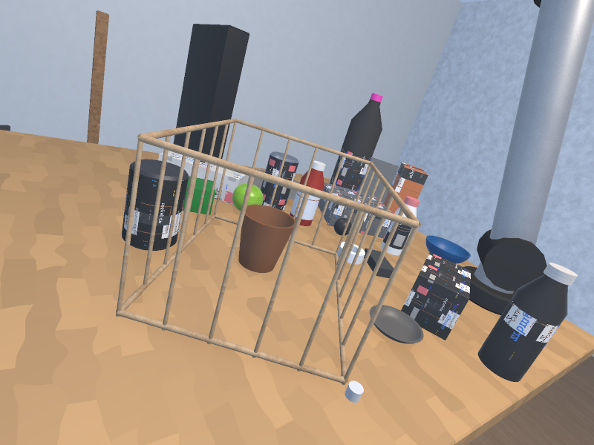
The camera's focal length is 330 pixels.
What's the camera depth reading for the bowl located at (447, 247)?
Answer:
824 millimeters
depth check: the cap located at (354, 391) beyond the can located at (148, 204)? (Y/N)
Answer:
N
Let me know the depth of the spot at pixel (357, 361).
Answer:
376 millimeters
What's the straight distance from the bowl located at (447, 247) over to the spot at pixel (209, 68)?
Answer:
1244 millimeters
